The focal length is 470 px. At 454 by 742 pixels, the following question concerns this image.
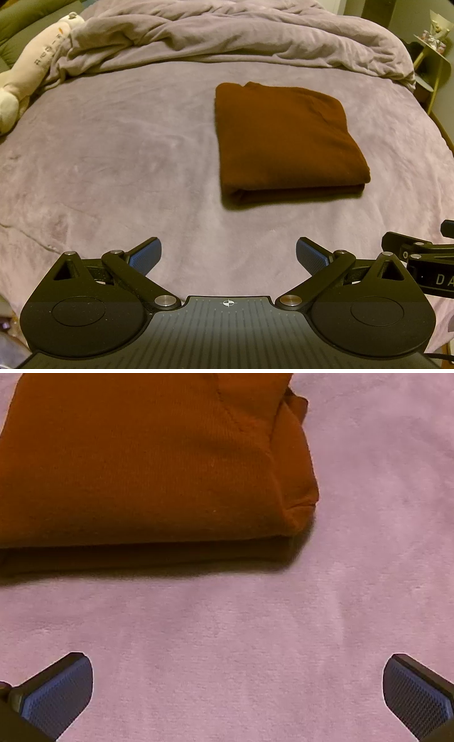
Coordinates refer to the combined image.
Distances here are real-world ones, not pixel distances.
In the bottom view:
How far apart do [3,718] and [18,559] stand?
26.4cm

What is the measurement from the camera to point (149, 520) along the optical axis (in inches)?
10.82

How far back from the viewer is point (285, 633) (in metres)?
0.276

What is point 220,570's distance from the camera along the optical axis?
0.986ft

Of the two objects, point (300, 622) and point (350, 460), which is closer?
point (300, 622)

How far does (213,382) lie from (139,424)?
7.1 cm

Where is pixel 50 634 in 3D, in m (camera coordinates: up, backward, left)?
(-0.049, -0.284, 0.113)

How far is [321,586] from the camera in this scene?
29.1 cm

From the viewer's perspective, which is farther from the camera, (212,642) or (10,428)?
(10,428)

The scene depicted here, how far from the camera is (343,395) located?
39.2cm

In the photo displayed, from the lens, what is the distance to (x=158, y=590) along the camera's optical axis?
0.971ft

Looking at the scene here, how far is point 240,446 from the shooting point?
11.19 inches

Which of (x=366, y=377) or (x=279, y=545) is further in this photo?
(x=366, y=377)

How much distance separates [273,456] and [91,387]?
0.161m

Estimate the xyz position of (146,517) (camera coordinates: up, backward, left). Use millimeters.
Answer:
(23, -275, 48)

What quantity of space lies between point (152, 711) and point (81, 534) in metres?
0.115

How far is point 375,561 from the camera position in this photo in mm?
300
